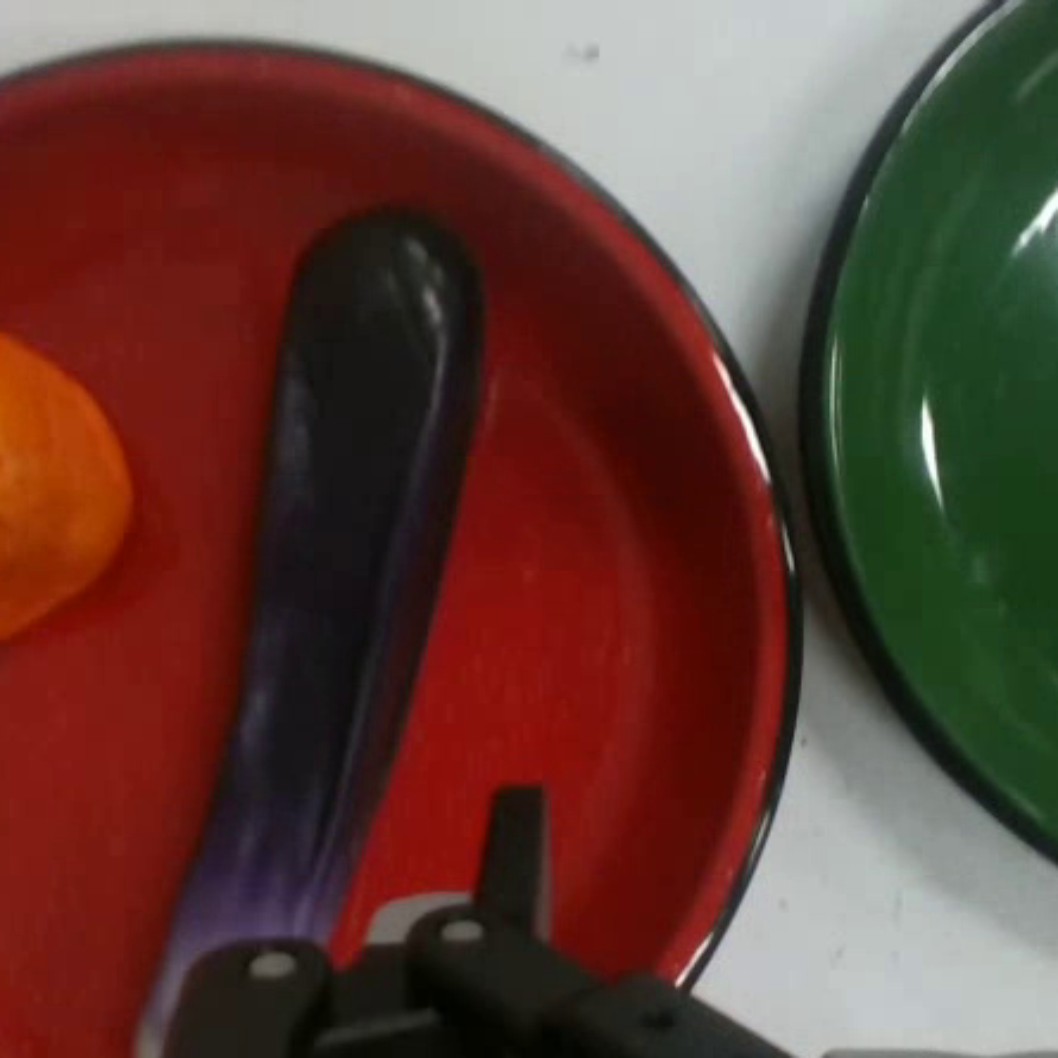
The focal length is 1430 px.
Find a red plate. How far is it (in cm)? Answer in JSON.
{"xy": [112, 208], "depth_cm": 32.0}
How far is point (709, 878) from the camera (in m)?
0.292
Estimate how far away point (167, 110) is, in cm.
30.5
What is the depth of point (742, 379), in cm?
28.7
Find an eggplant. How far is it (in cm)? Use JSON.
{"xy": [376, 379], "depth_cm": 28.0}
